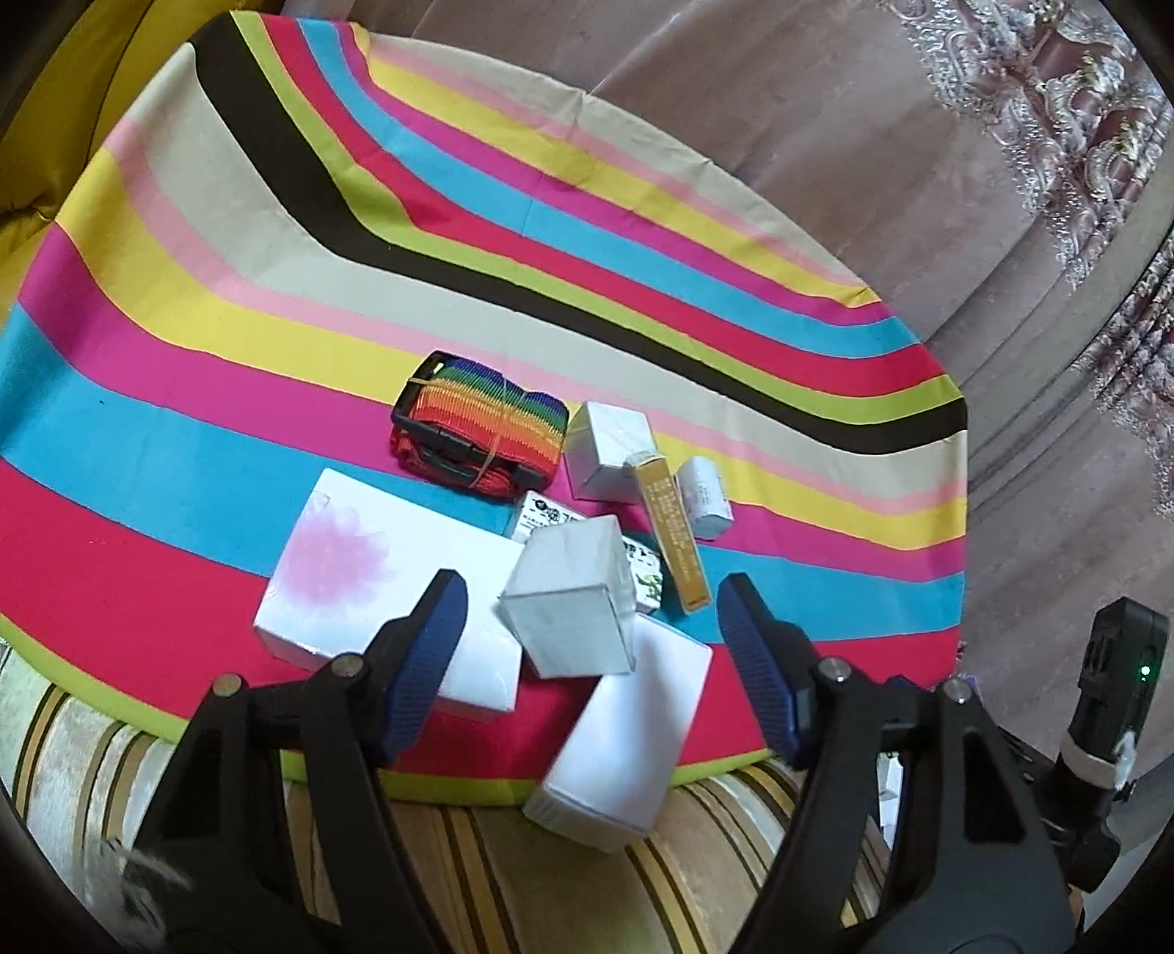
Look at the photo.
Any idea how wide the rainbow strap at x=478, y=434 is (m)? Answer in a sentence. Side to side, the width of the rainbow strap at x=478, y=434 is about 0.080 m.
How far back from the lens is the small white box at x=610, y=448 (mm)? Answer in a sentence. The camera sees the small white box at x=610, y=448 at a depth of 231 mm.
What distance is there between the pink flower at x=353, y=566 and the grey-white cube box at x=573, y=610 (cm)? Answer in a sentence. The pink flower at x=353, y=566 and the grey-white cube box at x=573, y=610 are 7.3 cm apart.
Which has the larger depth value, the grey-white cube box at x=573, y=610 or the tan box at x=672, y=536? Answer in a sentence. Ranking the grey-white cube box at x=573, y=610 and the tan box at x=672, y=536 by depth, the farther comes out as the tan box.
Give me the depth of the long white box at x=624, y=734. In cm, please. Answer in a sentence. From the viewpoint of this photo, the long white box at x=624, y=734 is 12.4 cm away.
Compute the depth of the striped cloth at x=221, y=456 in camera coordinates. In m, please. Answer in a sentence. The striped cloth at x=221, y=456 sits 0.153 m from the camera.
